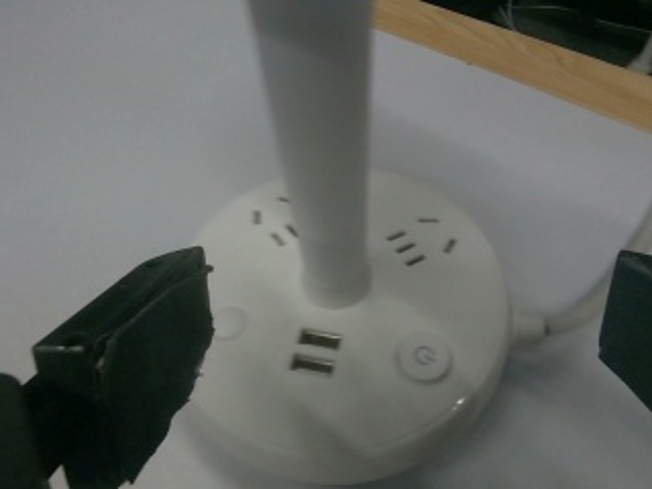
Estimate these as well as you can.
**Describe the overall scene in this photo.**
A white device with a round base and an upright post stands on a pale surface, with power sockets, two USB ports and a round button on its base. A cable leaves the base on the right, and dark gripper fingers show at the left and right edges. A wood-coloured strip runs across the top right corner.

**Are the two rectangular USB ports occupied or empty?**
Empty

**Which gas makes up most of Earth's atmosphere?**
Nitrogen

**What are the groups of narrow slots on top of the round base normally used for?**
Plugging in electrical appliances

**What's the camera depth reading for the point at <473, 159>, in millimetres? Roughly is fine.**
227 millimeters.

